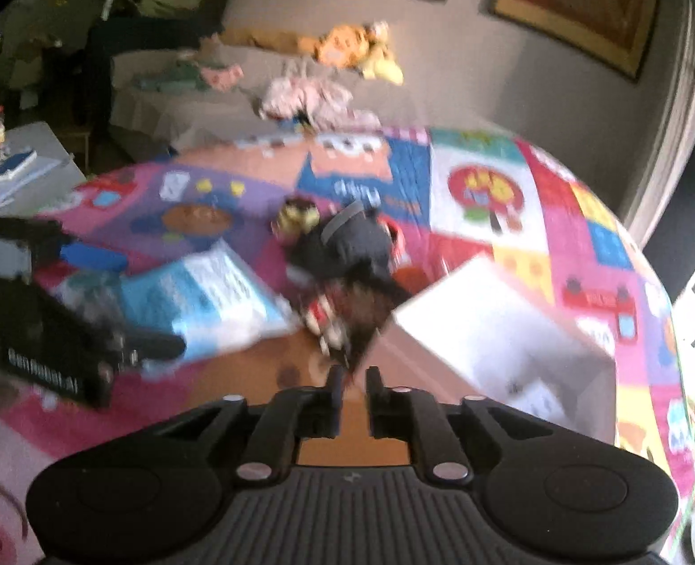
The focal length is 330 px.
[request] Tell me the distance between the camera and point [228, 412]. Give it in millimetres. Tell me briefly.
[reply] I'd estimate 78 millimetres.
[request] Give the 3D distance separating point [387, 239] and point [334, 69]. Give it in millimetres. Tell me briefly.
[reply] That's roughly 1379 millimetres.
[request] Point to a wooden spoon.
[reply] I don't see the wooden spoon anywhere in the frame.
[request] Point to a white box, then give the depth in millimetres.
[reply] [504, 332], 311 millimetres
